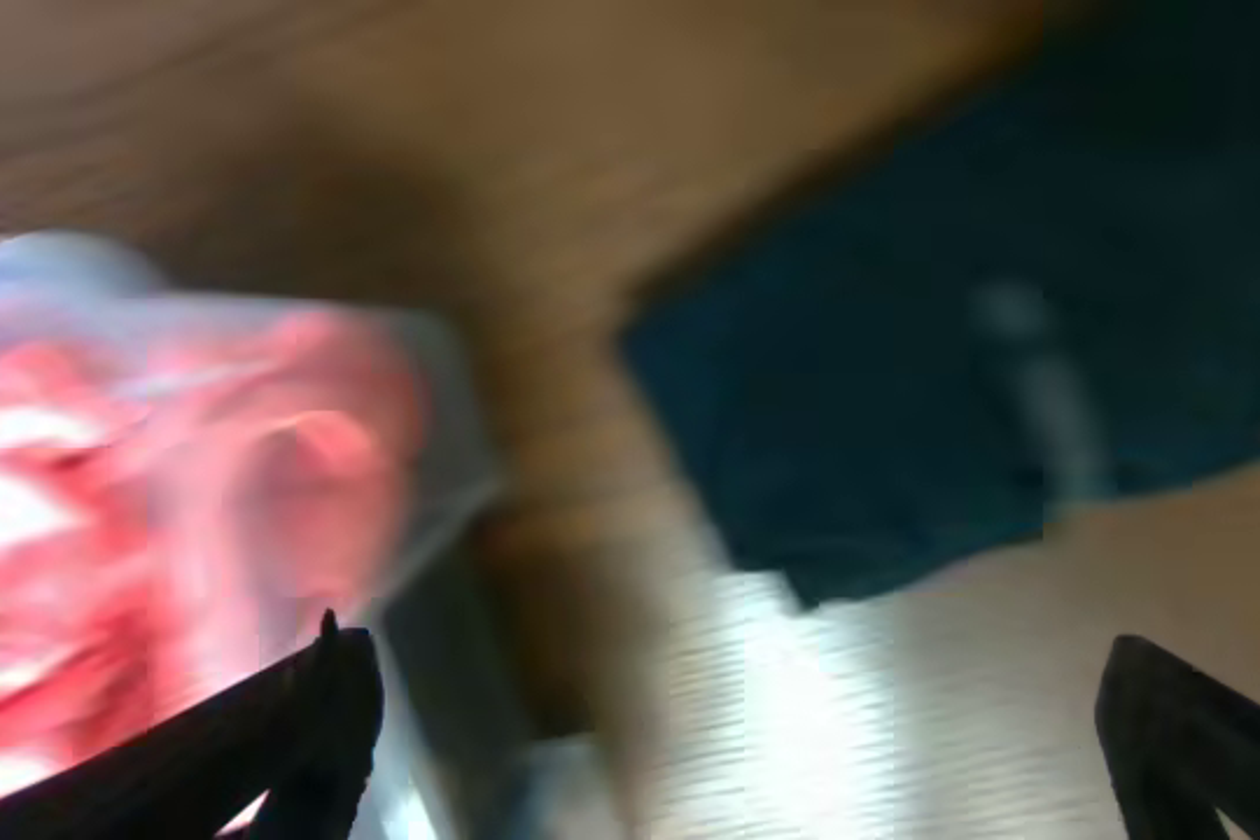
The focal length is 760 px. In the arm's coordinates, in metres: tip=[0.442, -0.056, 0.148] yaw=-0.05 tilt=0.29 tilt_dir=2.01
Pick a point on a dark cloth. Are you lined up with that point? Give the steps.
Dark cloth: at (1023, 351)
Going straight down, the gripper lands at: (804, 451)
Offset right in the image ≈ 0.064 m
Offset up in the image ≈ 0.032 m
Image right, in the arm's axes = (cos(yaw), sin(yaw)) = (cos(-0.05), sin(-0.05)) = (0.999, -0.050)
Image up, in the arm's axes = (-sin(yaw), cos(yaw)) = (0.050, 0.999)
Move = offset right × image right + offset up × image up = 0.064 × (0.999, -0.050) + 0.032 × (0.050, 0.999) = (0.066, 0.029) m
Goal = tip + move = (0.442, -0.056) + (0.066, 0.029) = (0.508, -0.027) m
Length of the move = √(0.066² + 0.029²) = 0.072 m
Lined up (within 0.02 m)? 0.072 ≥ 0.02, so no
